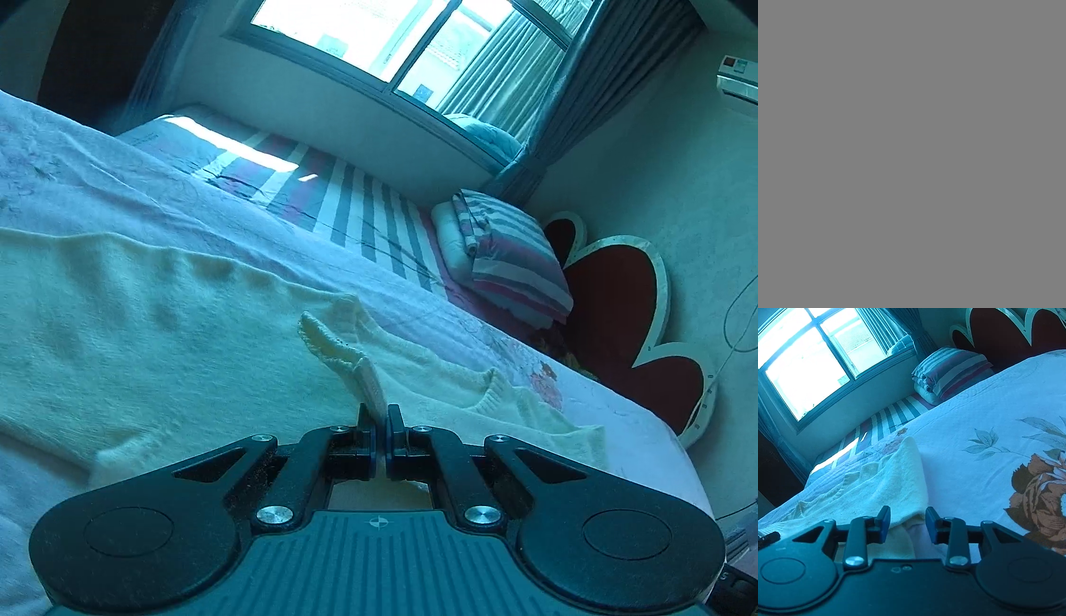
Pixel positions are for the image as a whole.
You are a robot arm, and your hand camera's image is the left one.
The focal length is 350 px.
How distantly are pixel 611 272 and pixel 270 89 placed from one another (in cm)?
178.9

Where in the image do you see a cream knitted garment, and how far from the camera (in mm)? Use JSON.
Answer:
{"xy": [141, 322], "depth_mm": 156}

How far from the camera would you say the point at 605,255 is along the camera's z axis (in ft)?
4.533

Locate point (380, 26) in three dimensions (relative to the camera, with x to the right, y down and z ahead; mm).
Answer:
(7, -1485, 1278)

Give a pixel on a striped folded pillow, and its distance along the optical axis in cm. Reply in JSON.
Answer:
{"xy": [512, 256], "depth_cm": 121.7}

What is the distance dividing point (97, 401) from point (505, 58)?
11.221 ft

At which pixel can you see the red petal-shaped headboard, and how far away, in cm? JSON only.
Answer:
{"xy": [625, 308], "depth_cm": 121.8}

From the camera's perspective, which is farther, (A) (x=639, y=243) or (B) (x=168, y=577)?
(A) (x=639, y=243)

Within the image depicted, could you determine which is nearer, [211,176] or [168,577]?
[168,577]

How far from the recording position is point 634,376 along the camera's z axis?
1.088 meters

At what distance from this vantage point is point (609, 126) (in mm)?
1438

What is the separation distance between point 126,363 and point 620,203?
2018 mm

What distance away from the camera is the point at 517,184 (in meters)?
1.669

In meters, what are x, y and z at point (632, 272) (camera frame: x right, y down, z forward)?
(1.077, -0.239, 1.225)

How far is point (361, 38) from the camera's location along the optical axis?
132.2cm

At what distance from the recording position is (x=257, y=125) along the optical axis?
1.464m

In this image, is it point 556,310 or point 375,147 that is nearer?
point 556,310

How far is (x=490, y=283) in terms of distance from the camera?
48.25 inches

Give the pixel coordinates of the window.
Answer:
[379, 33]

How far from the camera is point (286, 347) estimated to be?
0.676ft

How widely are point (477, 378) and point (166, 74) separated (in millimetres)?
1777
